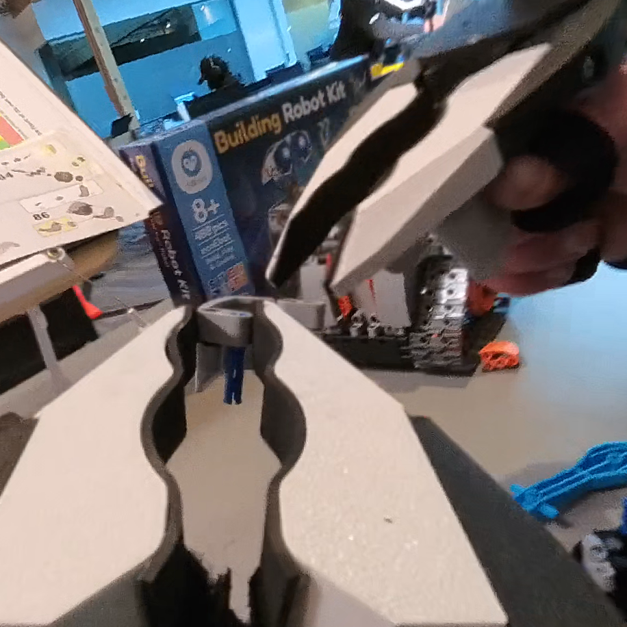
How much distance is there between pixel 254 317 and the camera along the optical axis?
13.0 centimetres

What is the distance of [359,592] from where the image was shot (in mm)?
65

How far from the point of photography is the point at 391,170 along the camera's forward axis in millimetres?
188

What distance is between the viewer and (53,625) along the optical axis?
55 mm

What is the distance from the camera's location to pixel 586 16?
7.79 inches

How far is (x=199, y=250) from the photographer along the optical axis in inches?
20.28

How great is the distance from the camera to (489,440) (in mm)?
367

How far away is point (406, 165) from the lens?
186mm
